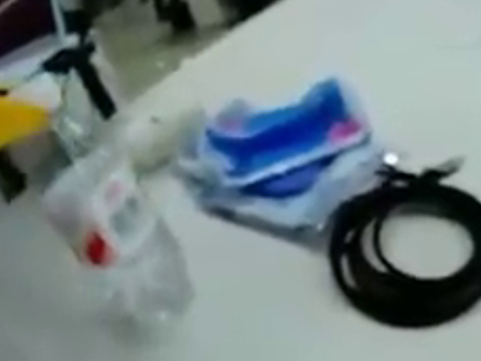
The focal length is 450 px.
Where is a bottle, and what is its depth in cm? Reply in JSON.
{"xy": [100, 207], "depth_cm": 24.1}
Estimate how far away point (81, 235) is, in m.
0.24
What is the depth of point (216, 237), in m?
0.35
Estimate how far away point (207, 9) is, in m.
3.87
